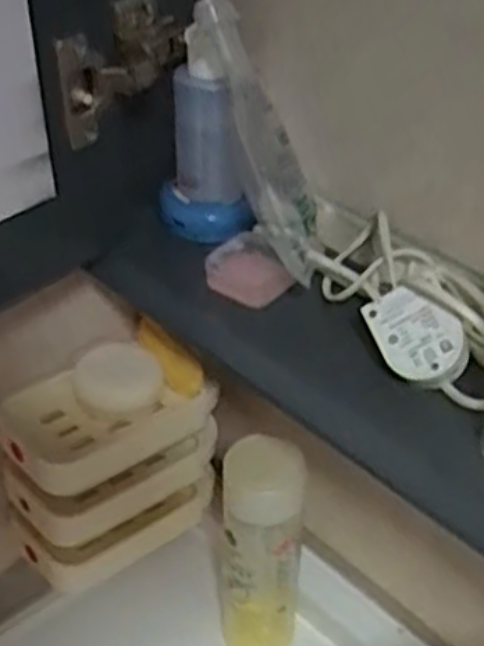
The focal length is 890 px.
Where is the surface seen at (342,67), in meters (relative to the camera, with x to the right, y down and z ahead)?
(0.058, -0.145, 0.525)

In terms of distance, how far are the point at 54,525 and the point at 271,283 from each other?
0.222 m

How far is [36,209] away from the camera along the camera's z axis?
499mm

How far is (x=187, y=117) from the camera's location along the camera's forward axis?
0.560 meters

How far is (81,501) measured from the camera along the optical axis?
593 mm

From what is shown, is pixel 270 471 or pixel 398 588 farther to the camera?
pixel 398 588

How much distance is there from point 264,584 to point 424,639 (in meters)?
0.132

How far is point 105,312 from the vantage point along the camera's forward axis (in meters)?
0.628

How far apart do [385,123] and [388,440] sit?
0.184m

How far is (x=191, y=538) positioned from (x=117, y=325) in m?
0.232

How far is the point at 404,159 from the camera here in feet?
1.679

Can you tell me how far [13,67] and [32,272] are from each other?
4.97 inches

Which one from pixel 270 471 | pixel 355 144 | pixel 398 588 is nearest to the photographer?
pixel 355 144

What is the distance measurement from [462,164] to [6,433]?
1.095 ft

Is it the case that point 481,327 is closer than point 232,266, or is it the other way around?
point 481,327

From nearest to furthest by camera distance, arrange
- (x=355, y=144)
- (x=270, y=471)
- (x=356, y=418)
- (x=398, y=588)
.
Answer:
(x=356, y=418) < (x=355, y=144) < (x=270, y=471) < (x=398, y=588)

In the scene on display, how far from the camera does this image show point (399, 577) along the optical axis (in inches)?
26.51

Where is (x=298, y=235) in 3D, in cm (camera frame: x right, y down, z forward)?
(3.2, -4.9, 51.2)

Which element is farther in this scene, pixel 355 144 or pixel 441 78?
pixel 355 144

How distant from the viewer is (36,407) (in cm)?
63.5

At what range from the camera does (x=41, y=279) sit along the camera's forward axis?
53.4cm

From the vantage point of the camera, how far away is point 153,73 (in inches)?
20.77

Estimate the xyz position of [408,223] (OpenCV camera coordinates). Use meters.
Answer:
(0.094, -0.056, 0.513)
